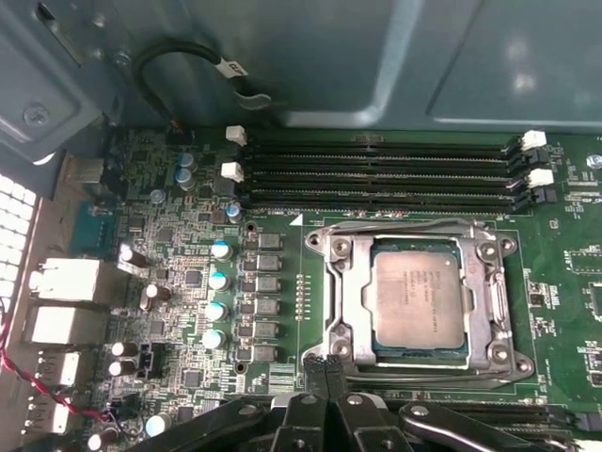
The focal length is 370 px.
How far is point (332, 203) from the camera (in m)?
0.19
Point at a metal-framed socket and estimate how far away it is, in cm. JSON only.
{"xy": [344, 299], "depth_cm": 17.0}
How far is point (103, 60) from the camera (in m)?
0.15
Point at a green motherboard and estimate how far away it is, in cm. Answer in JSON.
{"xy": [273, 377], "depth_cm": 16.6}
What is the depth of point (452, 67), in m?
0.16
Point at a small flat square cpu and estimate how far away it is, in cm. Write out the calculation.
Pixel: (419, 299)
Edge pixels: (410, 250), (415, 348)
Size in the image = sqrt((415 - 410)^2 + (348 - 250)^2) = 98 px
True size ≈ 4.3 cm
Distance = focal length * true size / size in the image = 370 * 4.3 / 98 = 16.2 cm
